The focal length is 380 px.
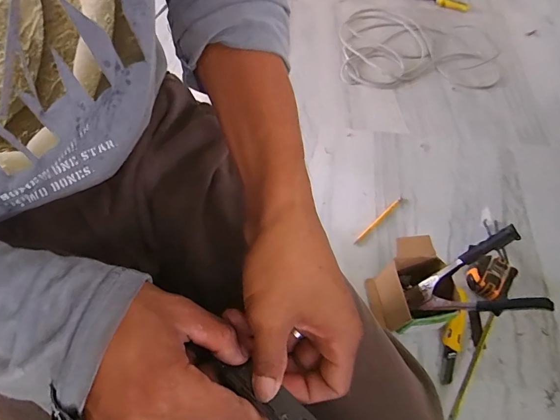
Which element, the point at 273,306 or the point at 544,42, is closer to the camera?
the point at 273,306

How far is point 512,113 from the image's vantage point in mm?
1189

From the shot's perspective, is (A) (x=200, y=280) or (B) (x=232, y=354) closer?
(B) (x=232, y=354)

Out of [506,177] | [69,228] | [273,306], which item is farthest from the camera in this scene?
[506,177]

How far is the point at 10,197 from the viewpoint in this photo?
0.23 metres

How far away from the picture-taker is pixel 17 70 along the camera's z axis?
6.91 inches

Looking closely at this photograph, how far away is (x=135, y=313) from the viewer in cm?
19.2

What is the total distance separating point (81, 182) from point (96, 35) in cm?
11.5

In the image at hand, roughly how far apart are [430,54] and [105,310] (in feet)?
4.48

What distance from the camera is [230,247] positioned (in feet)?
0.99

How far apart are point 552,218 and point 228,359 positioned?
3.433 feet

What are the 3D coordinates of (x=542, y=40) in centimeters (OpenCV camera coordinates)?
(96.4, -62.8, 148.1)

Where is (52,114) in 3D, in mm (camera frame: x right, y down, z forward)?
(-133, -56, 210)

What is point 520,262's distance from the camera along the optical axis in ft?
3.03

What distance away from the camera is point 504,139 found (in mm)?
1145

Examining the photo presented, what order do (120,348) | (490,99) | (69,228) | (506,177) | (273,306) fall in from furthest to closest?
1. (490,99)
2. (506,177)
3. (69,228)
4. (273,306)
5. (120,348)

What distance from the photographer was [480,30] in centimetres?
140.4

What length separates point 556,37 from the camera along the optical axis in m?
1.52

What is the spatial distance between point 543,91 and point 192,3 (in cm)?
152.8

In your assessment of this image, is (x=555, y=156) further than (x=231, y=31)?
Yes

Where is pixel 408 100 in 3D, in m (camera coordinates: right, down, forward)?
(0.382, -0.329, 1.166)

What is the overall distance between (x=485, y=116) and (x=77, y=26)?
122.9 cm

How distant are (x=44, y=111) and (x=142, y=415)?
0.17 metres
